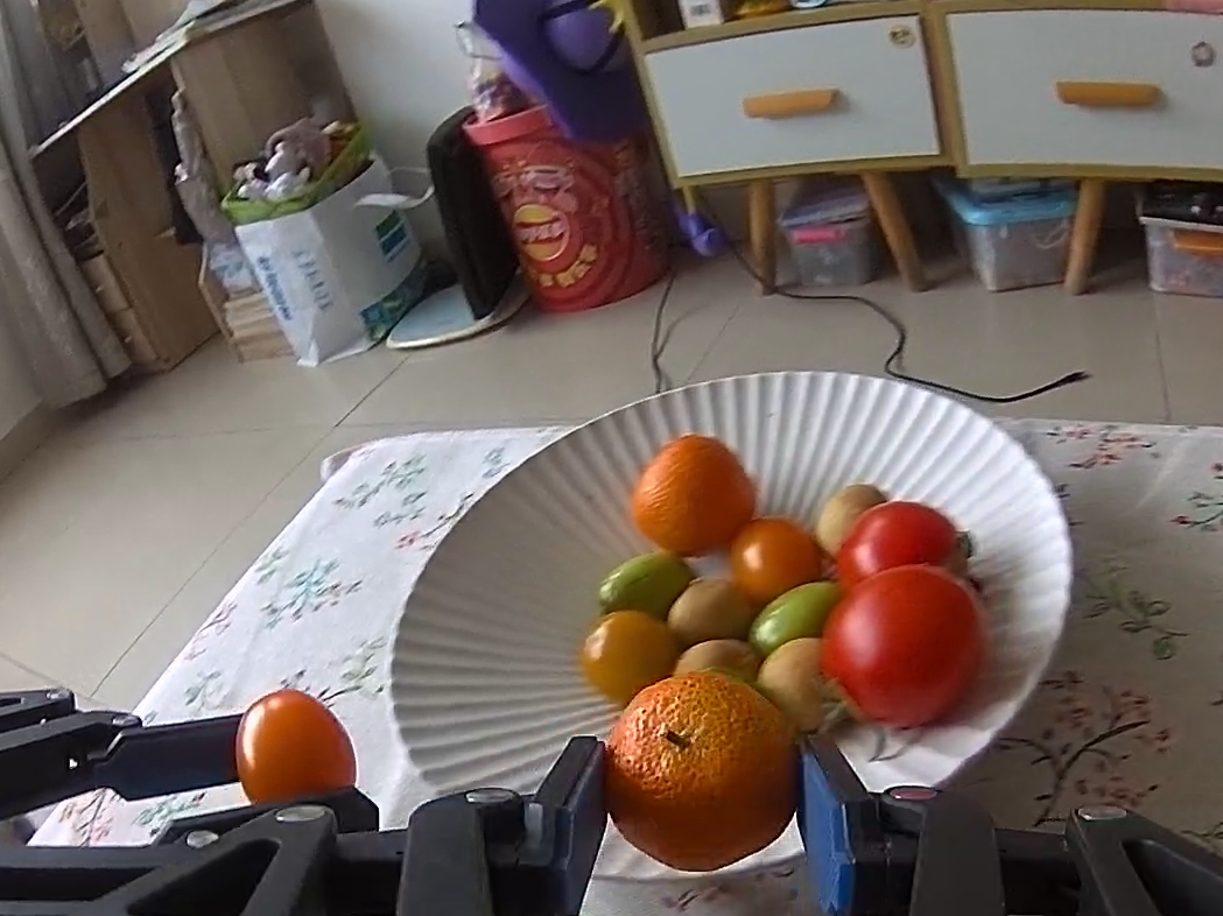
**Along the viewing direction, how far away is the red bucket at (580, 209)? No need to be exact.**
about 1232 mm

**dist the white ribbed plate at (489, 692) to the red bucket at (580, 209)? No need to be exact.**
about 1132 mm

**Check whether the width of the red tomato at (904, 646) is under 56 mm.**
yes

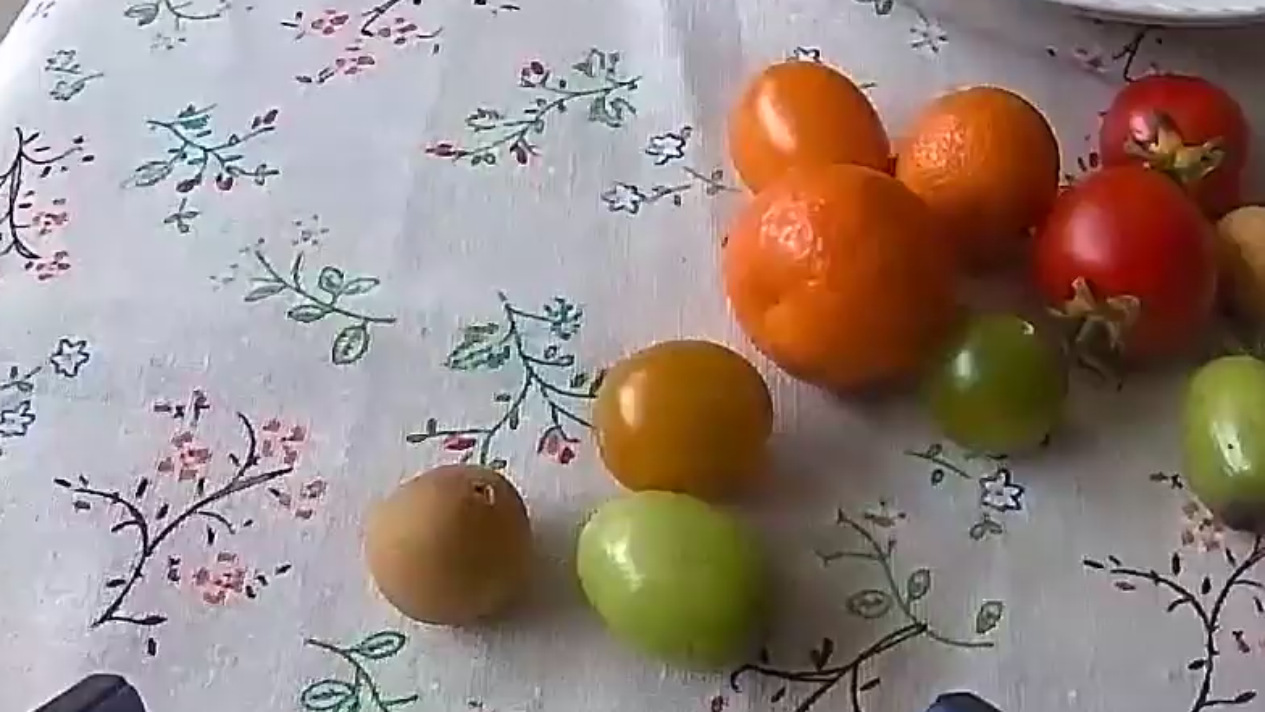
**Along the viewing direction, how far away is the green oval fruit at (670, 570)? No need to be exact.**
about 186 mm

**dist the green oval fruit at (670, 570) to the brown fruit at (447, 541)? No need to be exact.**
about 36 mm

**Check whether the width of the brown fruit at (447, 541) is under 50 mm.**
yes

